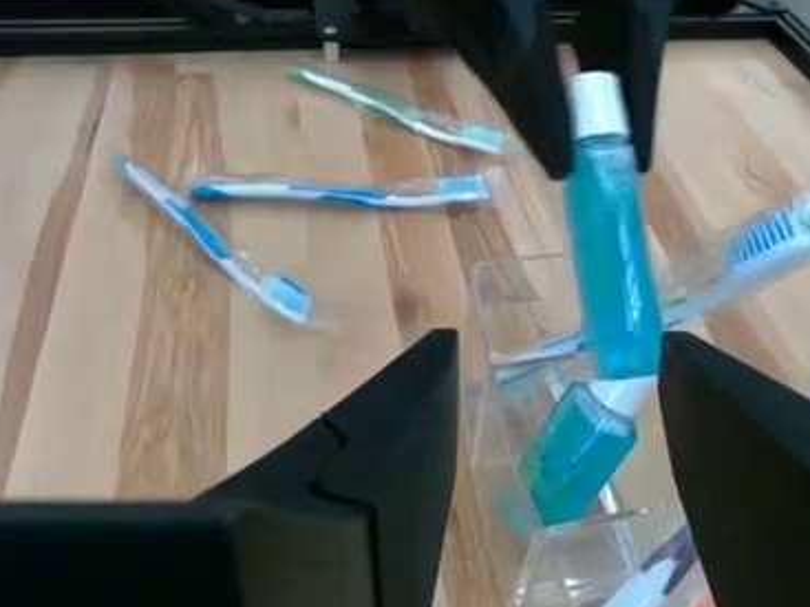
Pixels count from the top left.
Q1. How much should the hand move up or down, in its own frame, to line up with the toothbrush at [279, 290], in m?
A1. down 0.105m

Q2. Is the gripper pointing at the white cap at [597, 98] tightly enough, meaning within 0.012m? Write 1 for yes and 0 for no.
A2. 0

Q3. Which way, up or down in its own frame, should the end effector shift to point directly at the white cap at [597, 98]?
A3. up

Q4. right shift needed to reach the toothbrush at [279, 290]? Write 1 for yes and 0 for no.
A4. 0

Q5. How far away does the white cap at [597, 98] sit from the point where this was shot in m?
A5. approximately 0.211m

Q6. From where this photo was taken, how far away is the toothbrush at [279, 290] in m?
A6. approximately 0.384m

